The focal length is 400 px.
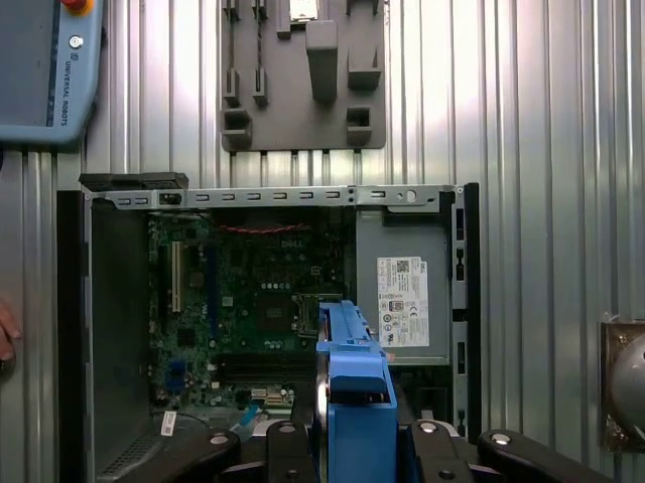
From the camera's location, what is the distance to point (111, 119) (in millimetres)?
517

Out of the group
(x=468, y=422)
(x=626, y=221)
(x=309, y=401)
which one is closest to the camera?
(x=309, y=401)

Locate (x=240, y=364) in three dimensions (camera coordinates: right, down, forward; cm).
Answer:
(-10.0, 14.4, 48.5)

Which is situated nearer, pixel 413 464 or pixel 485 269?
pixel 413 464

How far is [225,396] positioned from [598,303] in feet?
1.57

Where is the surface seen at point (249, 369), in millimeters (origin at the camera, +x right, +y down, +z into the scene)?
(-89, 150, 484)

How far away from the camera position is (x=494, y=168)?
19.69 inches

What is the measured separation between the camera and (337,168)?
0.51 m

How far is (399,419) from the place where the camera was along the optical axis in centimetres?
12.4

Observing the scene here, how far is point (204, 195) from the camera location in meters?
0.34

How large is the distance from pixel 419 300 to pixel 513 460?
0.810 feet

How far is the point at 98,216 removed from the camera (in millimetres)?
361

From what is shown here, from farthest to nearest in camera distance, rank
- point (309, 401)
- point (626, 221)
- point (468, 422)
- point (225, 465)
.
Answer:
point (626, 221) → point (468, 422) → point (309, 401) → point (225, 465)

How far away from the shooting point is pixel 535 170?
19.62 inches

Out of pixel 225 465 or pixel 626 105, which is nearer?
pixel 225 465

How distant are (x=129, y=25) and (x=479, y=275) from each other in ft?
1.74

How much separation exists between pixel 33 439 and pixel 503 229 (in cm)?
66.6

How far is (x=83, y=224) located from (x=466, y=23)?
50.0 centimetres

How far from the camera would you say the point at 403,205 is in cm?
33.1

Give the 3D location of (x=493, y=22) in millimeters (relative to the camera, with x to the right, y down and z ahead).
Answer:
(218, -287, 503)

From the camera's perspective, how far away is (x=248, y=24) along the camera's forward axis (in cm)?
50.2

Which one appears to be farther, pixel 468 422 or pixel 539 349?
pixel 539 349

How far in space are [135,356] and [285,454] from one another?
0.43m
